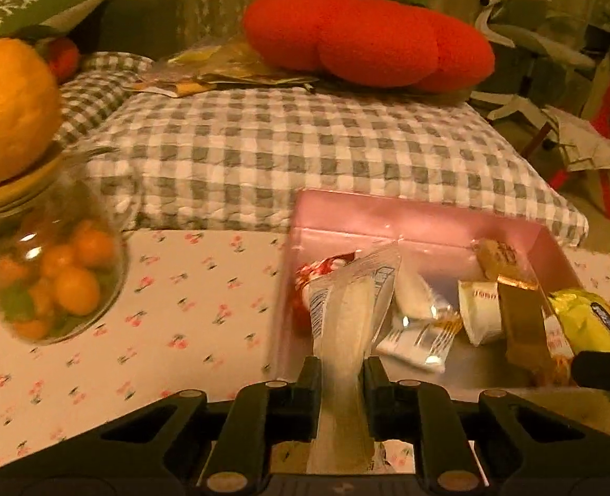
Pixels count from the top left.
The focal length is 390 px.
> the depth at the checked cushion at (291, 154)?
37 cm
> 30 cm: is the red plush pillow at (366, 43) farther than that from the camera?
yes
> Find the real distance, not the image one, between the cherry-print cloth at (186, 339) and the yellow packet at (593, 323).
27 cm
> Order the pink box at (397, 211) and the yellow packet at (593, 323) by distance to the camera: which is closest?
the yellow packet
